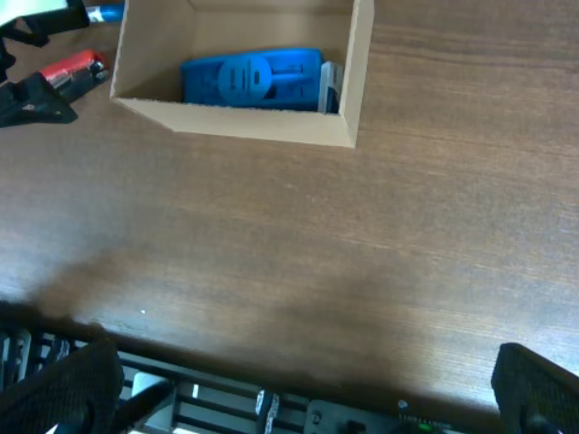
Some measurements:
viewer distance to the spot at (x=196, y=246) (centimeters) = 40.8
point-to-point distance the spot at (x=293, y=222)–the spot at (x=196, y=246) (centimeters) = 10.6
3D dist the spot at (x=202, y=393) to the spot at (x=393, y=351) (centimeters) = 19.0
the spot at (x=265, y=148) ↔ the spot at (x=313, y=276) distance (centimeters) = 13.5
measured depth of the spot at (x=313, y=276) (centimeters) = 37.6
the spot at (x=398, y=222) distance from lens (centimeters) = 35.8
